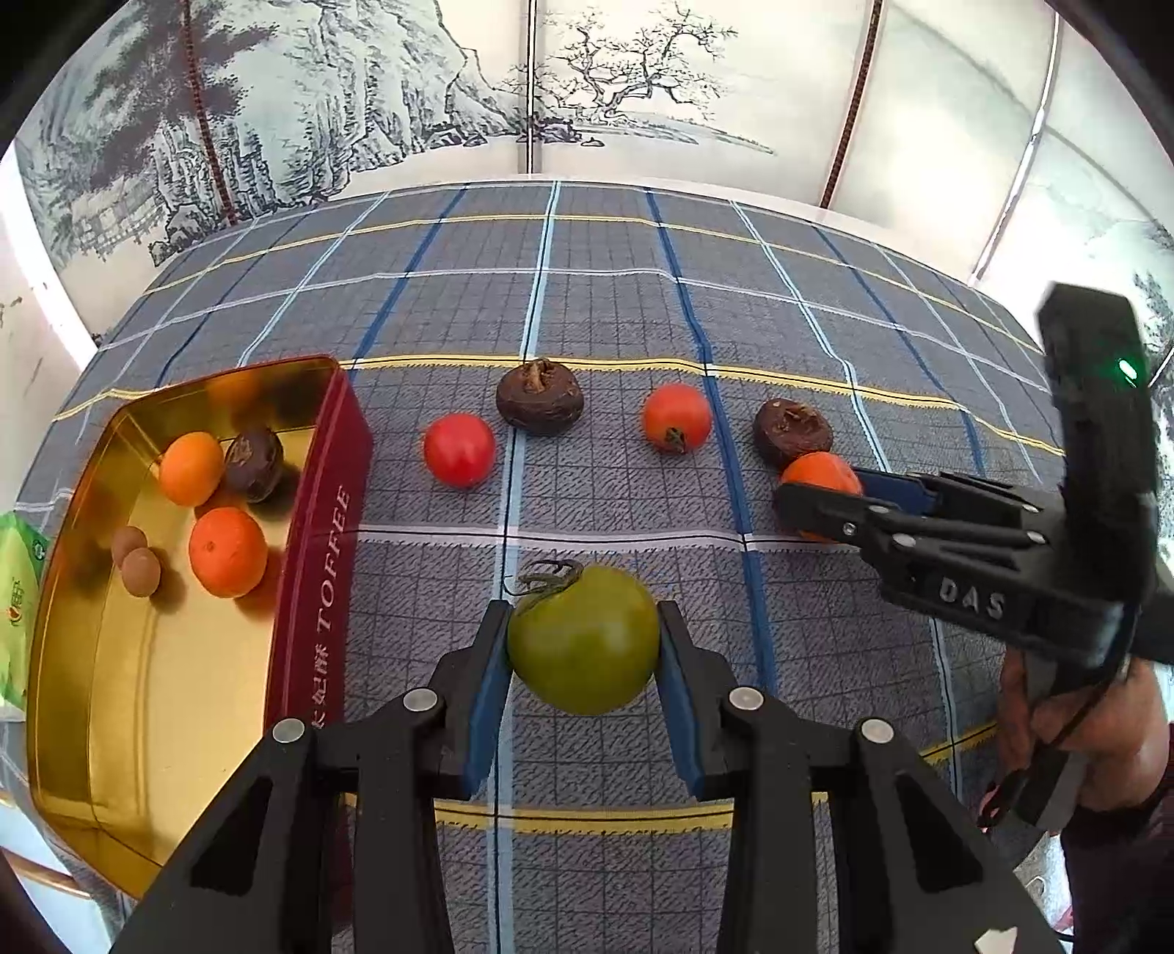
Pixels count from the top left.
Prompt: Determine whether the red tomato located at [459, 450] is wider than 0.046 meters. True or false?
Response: false

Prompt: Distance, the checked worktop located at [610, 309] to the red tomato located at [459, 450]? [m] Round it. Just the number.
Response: 0.16

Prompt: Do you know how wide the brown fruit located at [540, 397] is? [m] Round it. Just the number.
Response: 0.04

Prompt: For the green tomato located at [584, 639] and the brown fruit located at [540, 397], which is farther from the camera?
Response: brown fruit

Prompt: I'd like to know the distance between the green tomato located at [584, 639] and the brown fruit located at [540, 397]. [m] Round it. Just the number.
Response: 0.13

